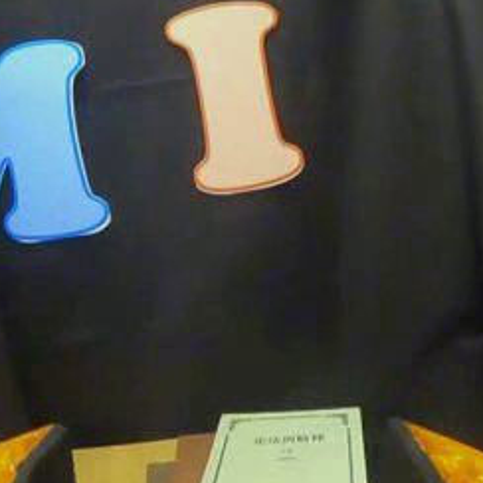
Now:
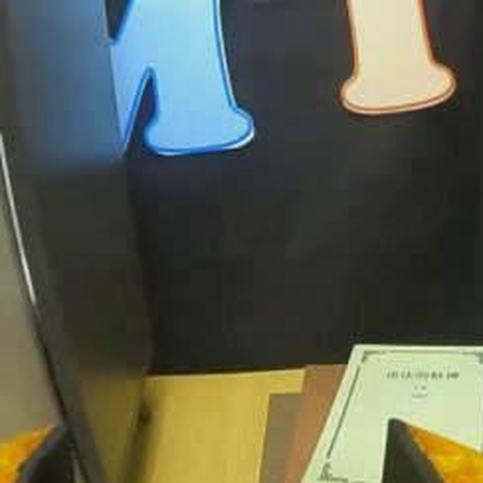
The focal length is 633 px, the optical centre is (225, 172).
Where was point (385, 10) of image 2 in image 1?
[233, 92]
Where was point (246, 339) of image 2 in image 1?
[115, 414]
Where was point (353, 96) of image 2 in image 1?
[205, 177]
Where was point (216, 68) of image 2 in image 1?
[72, 155]
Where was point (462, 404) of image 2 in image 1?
[328, 465]
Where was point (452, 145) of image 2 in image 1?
[305, 218]
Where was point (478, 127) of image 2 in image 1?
[330, 199]
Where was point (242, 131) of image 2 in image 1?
[99, 216]
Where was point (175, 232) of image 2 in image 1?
[38, 317]
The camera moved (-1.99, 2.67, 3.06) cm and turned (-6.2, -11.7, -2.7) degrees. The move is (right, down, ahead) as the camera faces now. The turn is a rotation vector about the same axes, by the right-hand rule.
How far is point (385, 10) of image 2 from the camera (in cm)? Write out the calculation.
In image 1: (233, 92)
Lens distortion: too large to triangulate
Depth by eye ≈ 80.6 cm
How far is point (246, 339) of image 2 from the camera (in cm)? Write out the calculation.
In image 1: (115, 414)
Lens distortion: too large to triangulate
Depth by eye ≈ 89.4 cm
